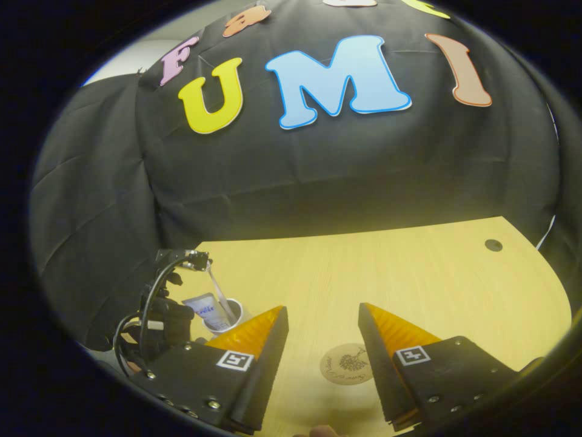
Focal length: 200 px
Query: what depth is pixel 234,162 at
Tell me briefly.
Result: Around 682 mm.
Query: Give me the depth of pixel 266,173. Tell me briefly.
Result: 652 mm, roughly.
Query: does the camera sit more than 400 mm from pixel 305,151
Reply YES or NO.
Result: YES
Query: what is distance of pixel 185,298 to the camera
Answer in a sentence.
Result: I'd say 472 mm.
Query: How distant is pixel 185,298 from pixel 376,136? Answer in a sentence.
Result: My estimate is 753 mm.
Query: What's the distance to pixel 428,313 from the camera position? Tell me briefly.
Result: 250 mm, roughly.
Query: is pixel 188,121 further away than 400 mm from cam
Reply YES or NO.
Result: YES
